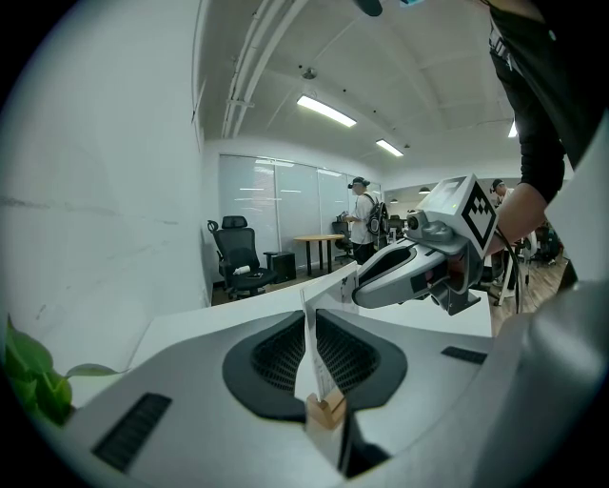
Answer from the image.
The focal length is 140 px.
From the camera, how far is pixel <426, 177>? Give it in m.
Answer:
About 3.752 meters.
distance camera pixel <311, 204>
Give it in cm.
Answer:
I'd estimate 320.1 centimeters.
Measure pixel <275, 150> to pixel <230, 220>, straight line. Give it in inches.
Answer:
roughly 72.6 inches
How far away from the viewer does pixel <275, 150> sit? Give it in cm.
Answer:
Roughly 259.2 centimeters.
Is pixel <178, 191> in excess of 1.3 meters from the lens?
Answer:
no
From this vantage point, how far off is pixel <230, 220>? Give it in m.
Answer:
Roughly 1.730 meters from the viewpoint.
